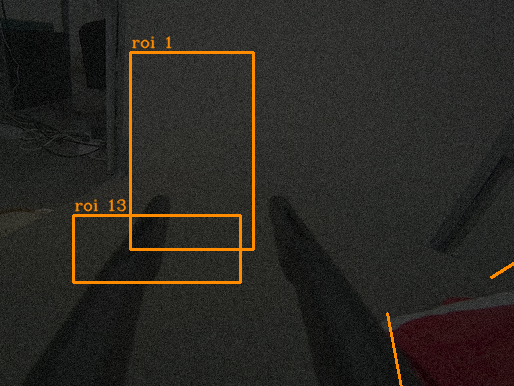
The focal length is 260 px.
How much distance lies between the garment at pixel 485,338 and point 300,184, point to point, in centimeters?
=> 56.8
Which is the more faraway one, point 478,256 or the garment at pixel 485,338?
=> point 478,256
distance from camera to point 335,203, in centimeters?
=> 76.2
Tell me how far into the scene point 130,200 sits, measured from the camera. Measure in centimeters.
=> 36.2
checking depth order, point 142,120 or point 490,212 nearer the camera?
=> point 490,212
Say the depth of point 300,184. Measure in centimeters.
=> 77.3
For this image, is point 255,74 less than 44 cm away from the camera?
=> nope
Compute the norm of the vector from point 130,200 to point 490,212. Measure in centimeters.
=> 78.2
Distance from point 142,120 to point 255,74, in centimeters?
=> 43.4
